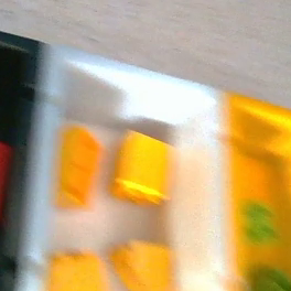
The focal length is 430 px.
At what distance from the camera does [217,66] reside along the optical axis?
16.10 inches

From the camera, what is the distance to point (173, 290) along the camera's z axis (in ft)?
0.923

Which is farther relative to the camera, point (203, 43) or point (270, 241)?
point (203, 43)

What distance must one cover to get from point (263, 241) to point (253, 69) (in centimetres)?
17.2

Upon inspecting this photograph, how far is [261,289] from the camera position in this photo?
33.1 cm

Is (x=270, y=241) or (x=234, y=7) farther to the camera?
(x=234, y=7)

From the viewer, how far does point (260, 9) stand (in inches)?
18.24

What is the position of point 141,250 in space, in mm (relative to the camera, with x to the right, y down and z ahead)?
(-3, 68, 279)

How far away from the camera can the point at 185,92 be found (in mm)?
279

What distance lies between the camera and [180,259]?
28.2 centimetres

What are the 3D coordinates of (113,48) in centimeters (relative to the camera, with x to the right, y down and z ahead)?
(-2.8, -8.0, 35.8)

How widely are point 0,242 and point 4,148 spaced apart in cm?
5.0

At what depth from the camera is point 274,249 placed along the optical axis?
372 mm

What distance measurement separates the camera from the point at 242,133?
0.332 m

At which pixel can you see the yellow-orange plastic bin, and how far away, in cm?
(290, 134), 33.5 cm

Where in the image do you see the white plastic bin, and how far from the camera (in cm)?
(124, 84), 26.7 cm

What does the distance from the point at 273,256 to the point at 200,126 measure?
0.486 feet

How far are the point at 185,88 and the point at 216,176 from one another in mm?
59

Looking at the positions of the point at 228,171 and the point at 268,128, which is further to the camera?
the point at 268,128
